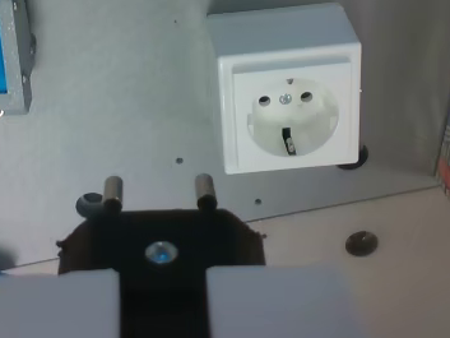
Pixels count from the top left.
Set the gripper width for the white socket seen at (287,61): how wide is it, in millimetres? 61 millimetres
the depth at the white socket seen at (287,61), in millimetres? 331 millimetres
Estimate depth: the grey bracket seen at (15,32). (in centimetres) 33.0 centimetres
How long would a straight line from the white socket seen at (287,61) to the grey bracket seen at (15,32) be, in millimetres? 117 millimetres
